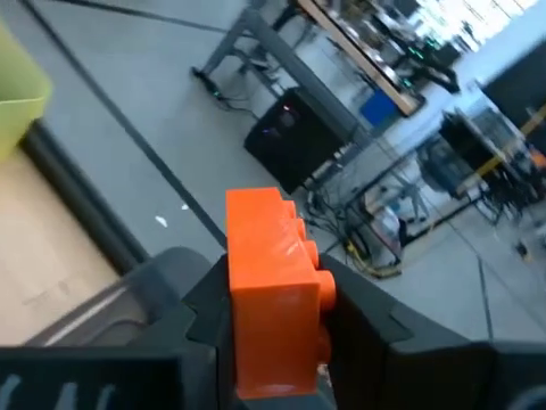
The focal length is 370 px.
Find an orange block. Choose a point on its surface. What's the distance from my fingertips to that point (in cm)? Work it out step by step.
Where the fingertips would meet: at (272, 270), depth: about 10.9 cm
Orange block: at (270, 285), depth: about 7.9 cm
Ahead = object depth - fingertip depth = 7.9 - 10.9 = -3.0 cm
Right of the fingertips: about -0.3 cm
Down from the fingertips: about -0.2 cm
Distance = sqrt(ahead^2 + right^2 + down^2) = sqrt((-3.0)^2 + (-0.3)^2 + (-0.2)^2) = 3.0 cm
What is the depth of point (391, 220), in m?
2.558
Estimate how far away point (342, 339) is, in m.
0.077
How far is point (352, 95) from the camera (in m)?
3.590
